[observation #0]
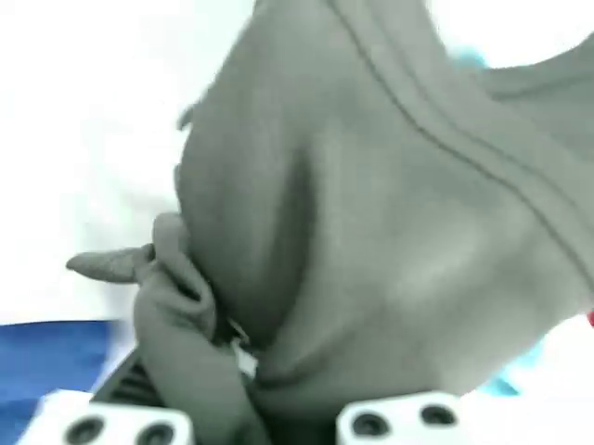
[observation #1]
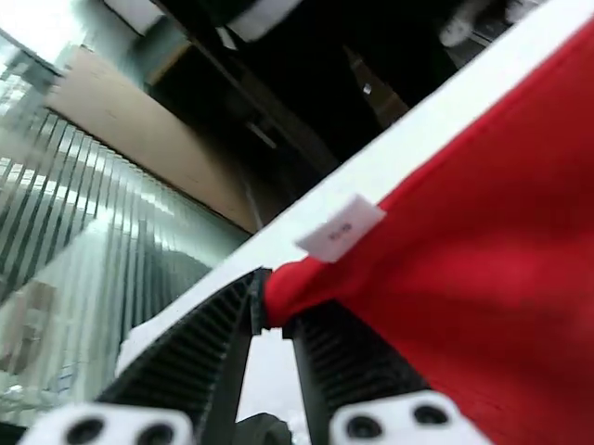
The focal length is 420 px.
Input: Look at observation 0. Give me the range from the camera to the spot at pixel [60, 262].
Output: 23.7 cm
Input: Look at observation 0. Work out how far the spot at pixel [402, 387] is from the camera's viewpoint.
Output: 7.6 cm
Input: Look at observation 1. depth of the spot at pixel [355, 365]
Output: 9.2 cm
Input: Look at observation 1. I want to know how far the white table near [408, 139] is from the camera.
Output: 57.5 cm
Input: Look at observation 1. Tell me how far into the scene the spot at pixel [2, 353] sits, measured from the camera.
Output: 79.7 cm
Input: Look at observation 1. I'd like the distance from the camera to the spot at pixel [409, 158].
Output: 55.1 cm
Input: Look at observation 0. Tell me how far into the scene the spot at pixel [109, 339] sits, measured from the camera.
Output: 24.1 cm
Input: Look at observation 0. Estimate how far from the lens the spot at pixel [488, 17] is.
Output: 21.3 cm
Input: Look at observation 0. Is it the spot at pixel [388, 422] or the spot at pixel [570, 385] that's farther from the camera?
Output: The spot at pixel [570, 385]
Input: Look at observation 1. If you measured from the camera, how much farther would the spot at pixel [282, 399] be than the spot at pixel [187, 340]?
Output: 37.7 cm
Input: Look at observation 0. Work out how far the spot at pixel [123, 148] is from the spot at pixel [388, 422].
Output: 20.2 cm
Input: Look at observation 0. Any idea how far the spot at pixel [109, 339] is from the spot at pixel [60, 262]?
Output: 5.1 cm
